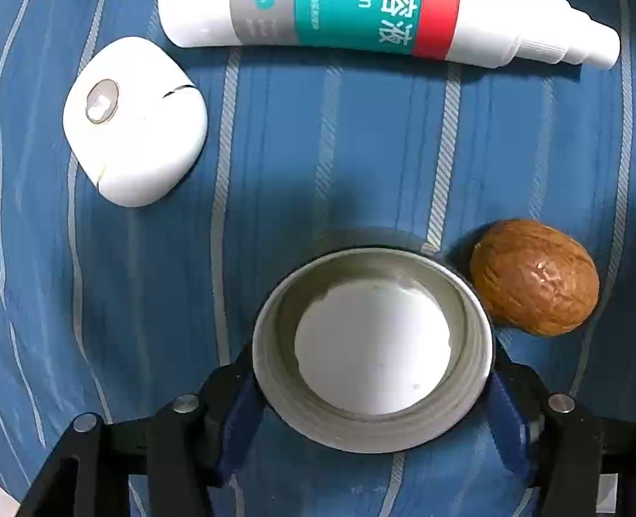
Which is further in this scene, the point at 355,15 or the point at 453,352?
the point at 453,352

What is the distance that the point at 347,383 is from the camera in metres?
0.09

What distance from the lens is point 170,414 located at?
2.87 inches

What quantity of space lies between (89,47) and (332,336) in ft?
0.43

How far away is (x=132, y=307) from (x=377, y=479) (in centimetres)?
11.3

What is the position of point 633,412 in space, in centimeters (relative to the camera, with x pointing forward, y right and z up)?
(10.5, 13.2, -7.1)

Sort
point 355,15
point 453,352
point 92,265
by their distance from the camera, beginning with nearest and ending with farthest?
point 355,15 → point 453,352 → point 92,265

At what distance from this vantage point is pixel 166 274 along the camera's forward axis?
0.12 m

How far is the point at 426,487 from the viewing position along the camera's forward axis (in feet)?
0.41

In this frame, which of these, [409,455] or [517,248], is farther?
[409,455]

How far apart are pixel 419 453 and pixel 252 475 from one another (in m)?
0.07

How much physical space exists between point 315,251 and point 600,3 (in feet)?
0.41

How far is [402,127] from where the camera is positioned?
0.307ft

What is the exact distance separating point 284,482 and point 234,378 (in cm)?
7.8

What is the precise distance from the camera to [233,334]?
0.386 feet

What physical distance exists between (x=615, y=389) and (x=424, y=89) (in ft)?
0.43

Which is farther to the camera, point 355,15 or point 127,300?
point 127,300

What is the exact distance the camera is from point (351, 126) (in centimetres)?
9.6

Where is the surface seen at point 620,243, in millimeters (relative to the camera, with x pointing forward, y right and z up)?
(89, 97, 3)

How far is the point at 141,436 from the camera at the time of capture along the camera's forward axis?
0.07m

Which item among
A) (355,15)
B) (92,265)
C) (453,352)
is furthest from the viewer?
(92,265)

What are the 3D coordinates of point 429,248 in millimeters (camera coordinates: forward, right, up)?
(101, 31, 3)

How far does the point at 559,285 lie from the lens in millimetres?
80
